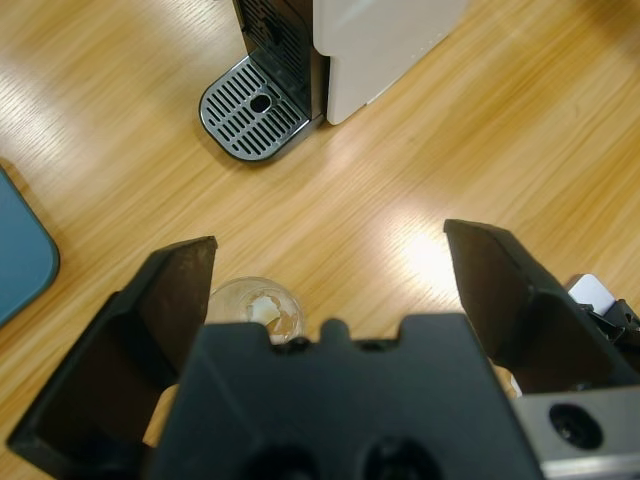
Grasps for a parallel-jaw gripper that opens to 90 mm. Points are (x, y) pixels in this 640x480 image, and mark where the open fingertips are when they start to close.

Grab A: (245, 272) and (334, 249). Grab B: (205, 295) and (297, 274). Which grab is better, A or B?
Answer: B

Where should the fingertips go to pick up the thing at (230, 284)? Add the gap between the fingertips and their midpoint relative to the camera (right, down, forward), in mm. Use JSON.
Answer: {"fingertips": [[244, 263], [257, 303]], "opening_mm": 31, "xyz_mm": [-56, 18, 219]}

